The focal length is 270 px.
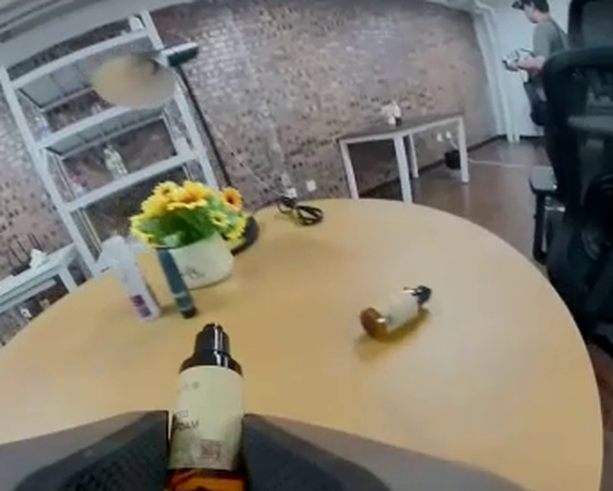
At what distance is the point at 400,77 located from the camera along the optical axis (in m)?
3.329

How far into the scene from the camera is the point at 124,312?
408mm

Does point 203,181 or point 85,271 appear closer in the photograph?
point 85,271

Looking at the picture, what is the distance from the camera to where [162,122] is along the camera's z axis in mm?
1983

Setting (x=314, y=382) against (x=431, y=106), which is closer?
(x=314, y=382)

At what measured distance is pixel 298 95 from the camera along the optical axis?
2.638 m

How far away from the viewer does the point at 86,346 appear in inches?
12.78

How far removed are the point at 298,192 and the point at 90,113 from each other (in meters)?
2.059

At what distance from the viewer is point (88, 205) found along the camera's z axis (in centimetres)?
176.8

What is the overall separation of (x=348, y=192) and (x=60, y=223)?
2930mm

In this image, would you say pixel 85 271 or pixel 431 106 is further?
pixel 431 106

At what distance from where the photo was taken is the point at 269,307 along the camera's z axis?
352 millimetres

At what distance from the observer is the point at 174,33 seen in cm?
189.5

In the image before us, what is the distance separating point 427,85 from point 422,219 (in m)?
4.065

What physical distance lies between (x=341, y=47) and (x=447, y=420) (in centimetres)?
350.3

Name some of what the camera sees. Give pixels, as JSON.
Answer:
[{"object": "amber bottle", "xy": [207, 425]}]

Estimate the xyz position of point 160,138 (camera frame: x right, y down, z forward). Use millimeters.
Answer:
(-1166, -946, 2004)

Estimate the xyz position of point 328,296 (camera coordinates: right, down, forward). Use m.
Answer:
(0.030, 0.064, 0.351)
